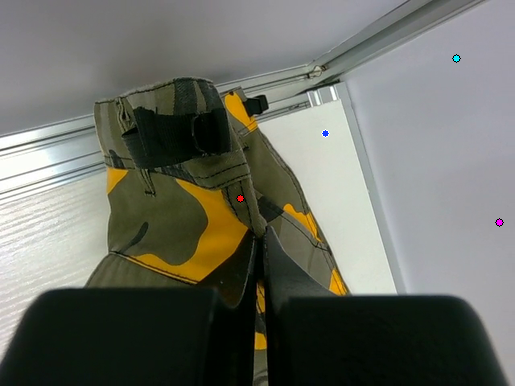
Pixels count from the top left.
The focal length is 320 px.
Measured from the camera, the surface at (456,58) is 31.0 cm away.
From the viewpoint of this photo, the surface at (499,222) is 33.2 cm away.
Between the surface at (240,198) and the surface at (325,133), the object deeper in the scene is the surface at (325,133).
